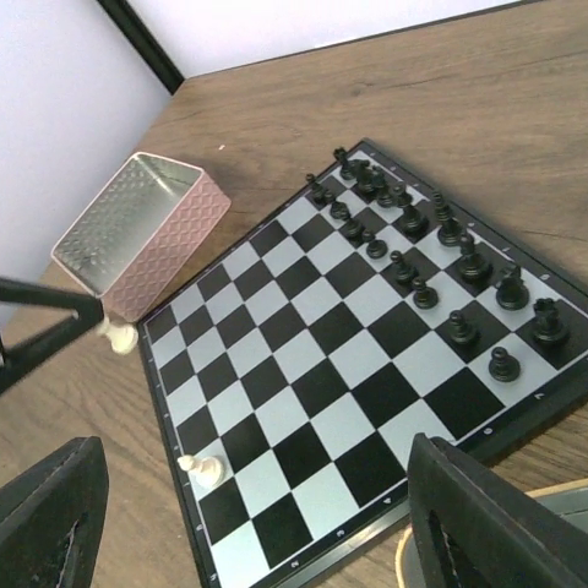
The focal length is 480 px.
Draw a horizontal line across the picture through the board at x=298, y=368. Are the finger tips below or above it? In the picture, the finger tips are below the board at x=298, y=368.
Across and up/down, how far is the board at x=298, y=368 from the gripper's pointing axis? It's 3.0 centimeters right and 11.7 centimeters down in the gripper's frame.
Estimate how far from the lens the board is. 33.5 centimeters or so.
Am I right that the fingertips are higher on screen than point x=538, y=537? Yes.
